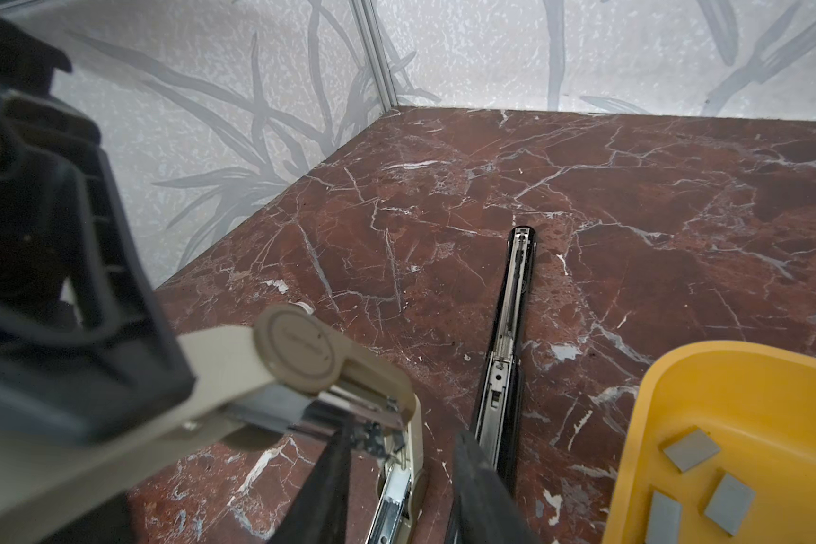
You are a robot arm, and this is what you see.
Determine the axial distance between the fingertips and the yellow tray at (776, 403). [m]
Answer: approximately 0.058 metres
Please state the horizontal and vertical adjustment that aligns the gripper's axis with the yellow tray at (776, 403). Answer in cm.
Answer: right: 20.6 centimetres; down: 5.3 centimetres
